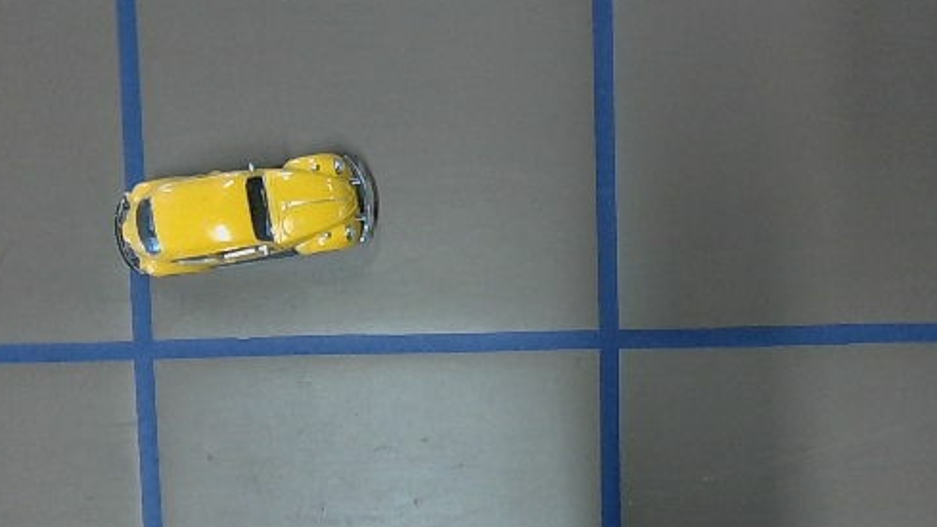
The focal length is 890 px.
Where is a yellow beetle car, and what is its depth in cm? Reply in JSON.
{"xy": [313, 204], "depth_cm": 42.8}
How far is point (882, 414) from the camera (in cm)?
46.1
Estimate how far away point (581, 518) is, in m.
0.467
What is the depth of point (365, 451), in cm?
46.5
